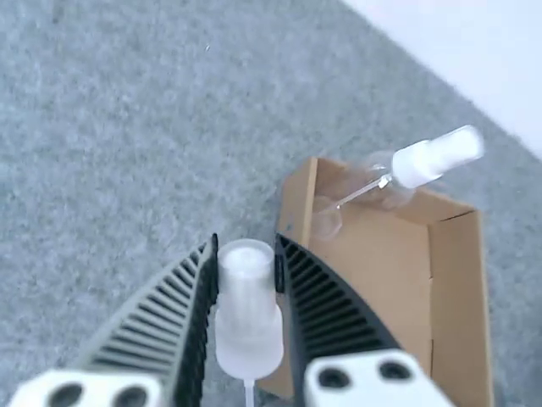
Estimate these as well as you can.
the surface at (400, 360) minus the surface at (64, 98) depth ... -17.9 centimetres.
